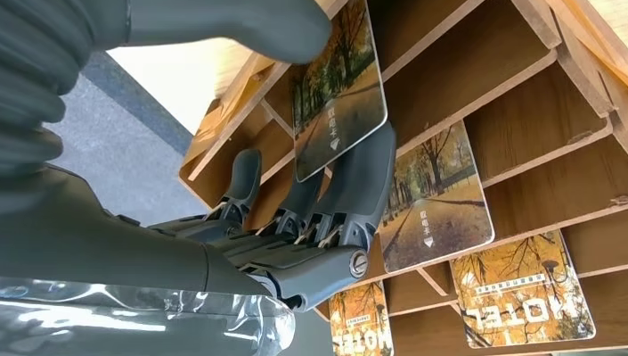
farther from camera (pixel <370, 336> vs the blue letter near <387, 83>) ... blue letter not visible
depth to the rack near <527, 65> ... 10.9 centimeters
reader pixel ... no reader in this image
